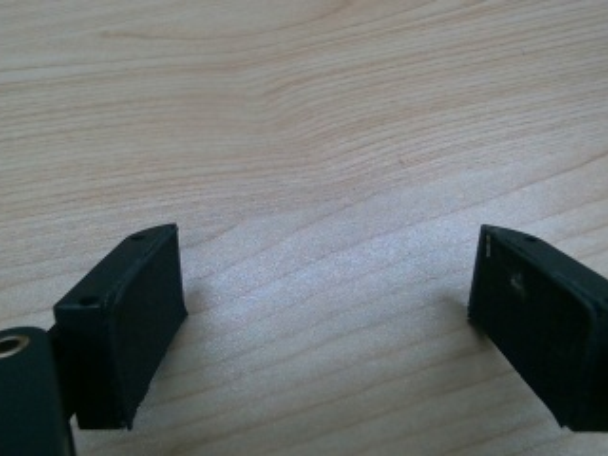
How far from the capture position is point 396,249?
11.4cm

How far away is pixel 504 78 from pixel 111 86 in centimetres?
13.8

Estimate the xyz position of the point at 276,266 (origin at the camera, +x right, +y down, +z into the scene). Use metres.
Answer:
(-0.007, 0.010, 0.110)

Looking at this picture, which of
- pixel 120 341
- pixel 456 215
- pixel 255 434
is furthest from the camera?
pixel 456 215

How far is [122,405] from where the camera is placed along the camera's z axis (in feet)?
0.215

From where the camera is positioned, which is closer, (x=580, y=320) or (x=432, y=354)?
(x=580, y=320)

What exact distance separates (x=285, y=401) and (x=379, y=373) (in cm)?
2.3

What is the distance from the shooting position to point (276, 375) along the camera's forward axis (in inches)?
3.81

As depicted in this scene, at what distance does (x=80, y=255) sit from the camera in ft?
0.359

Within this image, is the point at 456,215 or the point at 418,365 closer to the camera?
the point at 418,365

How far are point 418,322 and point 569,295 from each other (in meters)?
0.042

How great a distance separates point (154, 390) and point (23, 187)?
0.075 metres

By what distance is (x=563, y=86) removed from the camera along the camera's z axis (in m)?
0.148

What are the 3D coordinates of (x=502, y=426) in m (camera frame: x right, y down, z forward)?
(0.044, 0.044, 0.093)

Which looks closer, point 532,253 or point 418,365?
point 532,253

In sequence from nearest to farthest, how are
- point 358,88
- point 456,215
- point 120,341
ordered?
1. point 120,341
2. point 456,215
3. point 358,88

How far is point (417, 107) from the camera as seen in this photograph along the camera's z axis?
14.1 centimetres

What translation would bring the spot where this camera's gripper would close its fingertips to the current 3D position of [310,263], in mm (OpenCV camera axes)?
(-3, 2, -3)

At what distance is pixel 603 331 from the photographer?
0.207ft

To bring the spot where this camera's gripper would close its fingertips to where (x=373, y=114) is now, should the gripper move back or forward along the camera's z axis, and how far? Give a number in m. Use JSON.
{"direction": "forward", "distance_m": 0.024}

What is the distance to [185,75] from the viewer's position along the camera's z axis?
14.4cm

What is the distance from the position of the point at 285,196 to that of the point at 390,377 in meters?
0.056

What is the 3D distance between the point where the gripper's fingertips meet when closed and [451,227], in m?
0.038

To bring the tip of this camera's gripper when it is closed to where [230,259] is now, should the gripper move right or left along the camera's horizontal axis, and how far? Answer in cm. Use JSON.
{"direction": "left", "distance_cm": 2.4}

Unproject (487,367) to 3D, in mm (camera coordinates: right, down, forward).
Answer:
(44, 33, 100)

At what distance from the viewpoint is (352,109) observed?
139mm

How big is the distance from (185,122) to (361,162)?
0.193 feet
